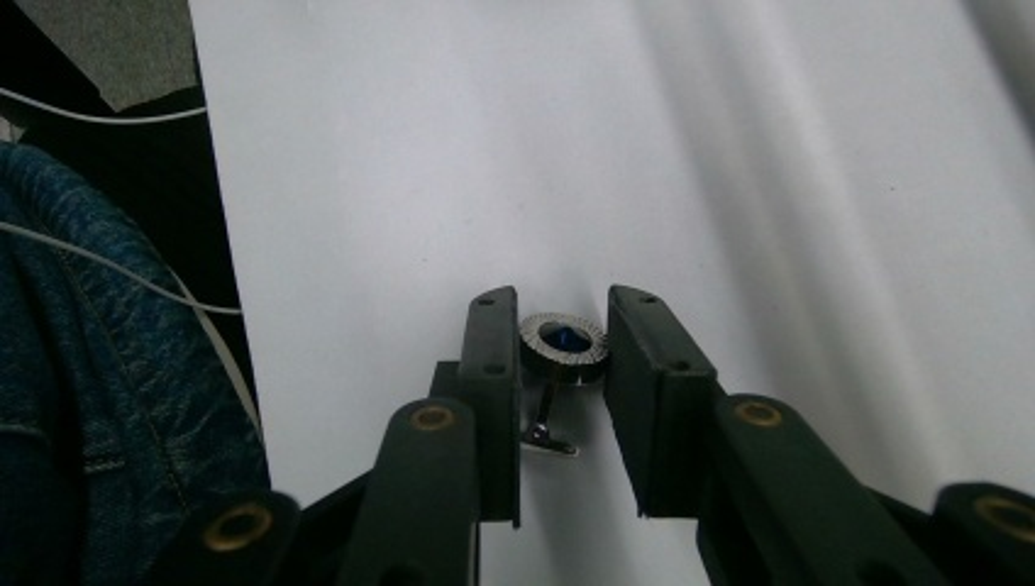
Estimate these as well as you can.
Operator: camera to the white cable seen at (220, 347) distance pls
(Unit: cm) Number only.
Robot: 20.3
